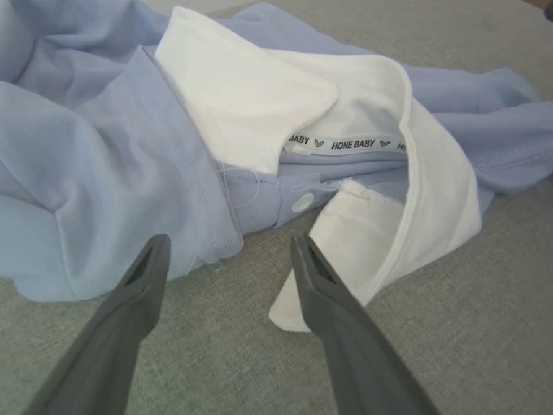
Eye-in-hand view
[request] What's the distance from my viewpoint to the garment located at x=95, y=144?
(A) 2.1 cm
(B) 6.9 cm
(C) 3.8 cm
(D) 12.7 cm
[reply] (D) 12.7 cm
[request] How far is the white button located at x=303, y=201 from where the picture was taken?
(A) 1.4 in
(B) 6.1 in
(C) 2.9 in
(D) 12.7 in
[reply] (B) 6.1 in
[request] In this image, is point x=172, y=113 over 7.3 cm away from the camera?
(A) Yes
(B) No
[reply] (A) Yes
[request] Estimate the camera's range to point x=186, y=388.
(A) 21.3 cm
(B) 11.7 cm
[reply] (B) 11.7 cm
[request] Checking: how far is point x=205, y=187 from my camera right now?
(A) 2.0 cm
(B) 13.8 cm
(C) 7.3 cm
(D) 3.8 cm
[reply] (B) 13.8 cm
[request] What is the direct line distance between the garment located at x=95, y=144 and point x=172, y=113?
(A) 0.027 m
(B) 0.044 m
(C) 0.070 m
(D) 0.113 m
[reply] (B) 0.044 m
